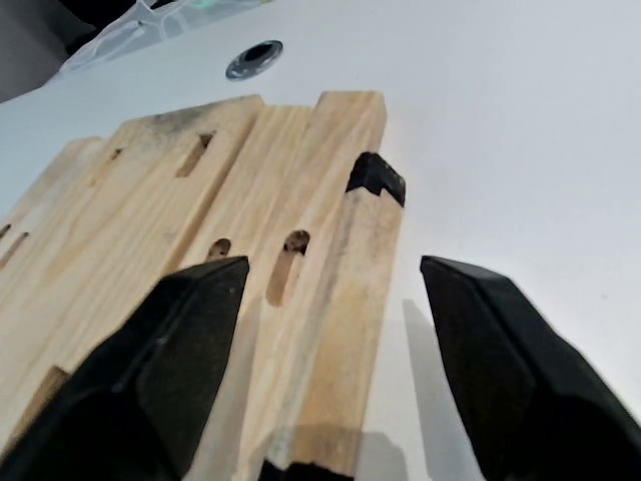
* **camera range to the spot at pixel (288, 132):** 15.9 cm
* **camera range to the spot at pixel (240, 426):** 9.3 cm
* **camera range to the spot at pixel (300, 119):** 16.2 cm
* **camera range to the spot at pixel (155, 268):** 13.4 cm
